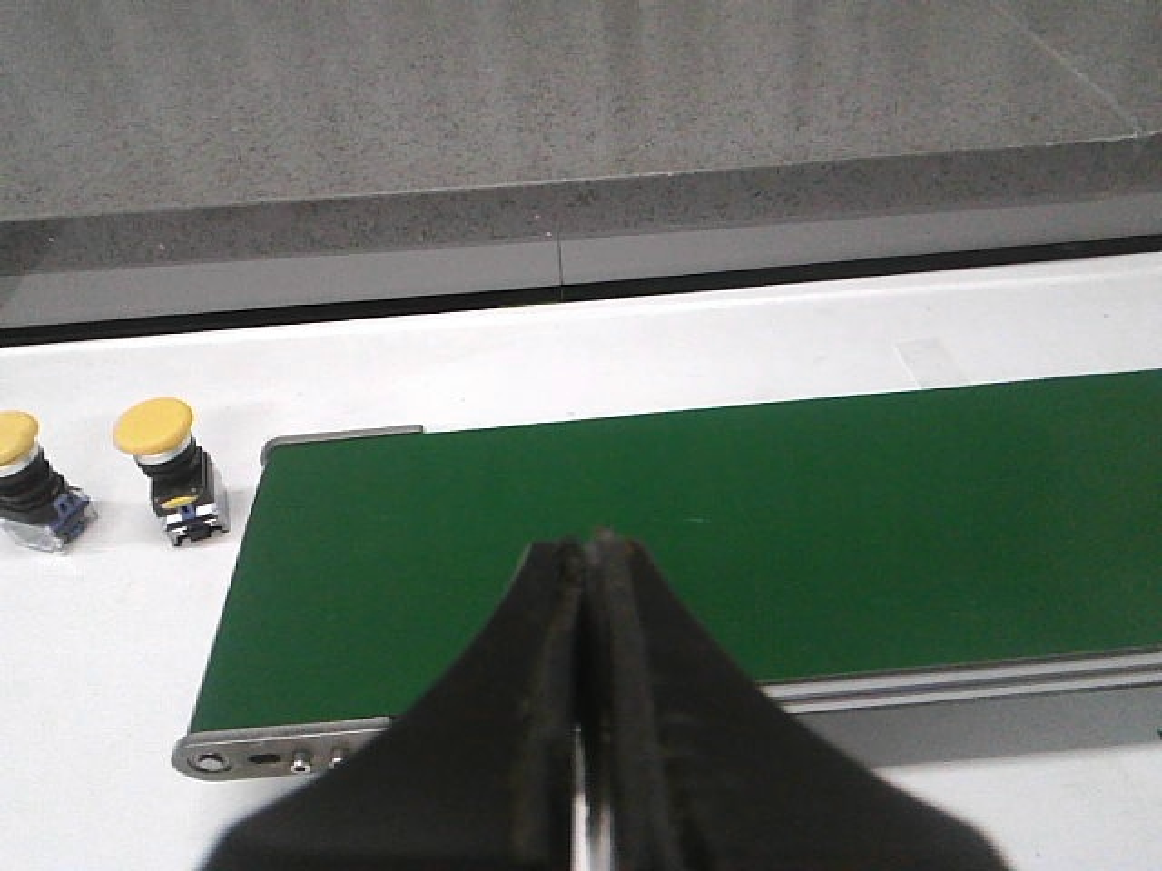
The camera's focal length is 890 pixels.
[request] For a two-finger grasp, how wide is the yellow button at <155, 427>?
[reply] Approximately 0.036 m
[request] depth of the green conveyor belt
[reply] Approximately 0.376 m
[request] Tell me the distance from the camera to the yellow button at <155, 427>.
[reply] Approximately 0.442 m
